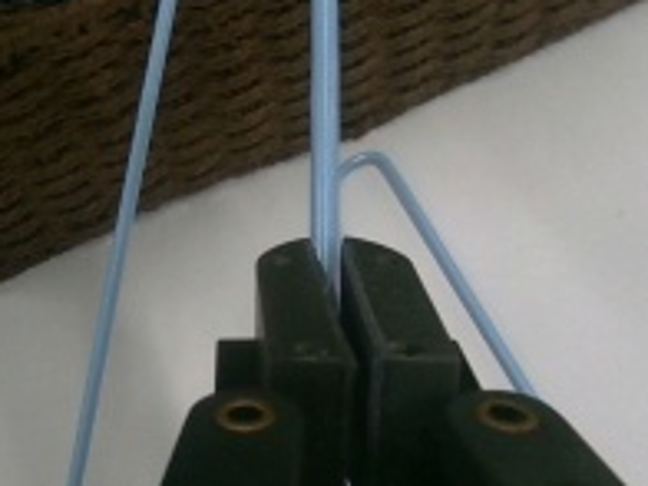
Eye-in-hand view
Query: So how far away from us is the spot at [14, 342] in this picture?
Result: Roughly 30.0 centimetres.
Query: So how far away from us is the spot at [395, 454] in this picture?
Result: Roughly 7.9 centimetres.
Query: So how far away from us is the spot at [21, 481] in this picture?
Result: Roughly 27.1 centimetres.
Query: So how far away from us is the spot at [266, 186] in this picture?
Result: Roughly 33.0 centimetres.
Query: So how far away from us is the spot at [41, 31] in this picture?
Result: Roughly 22.3 centimetres.
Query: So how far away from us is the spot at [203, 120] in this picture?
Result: Roughly 28.9 centimetres.
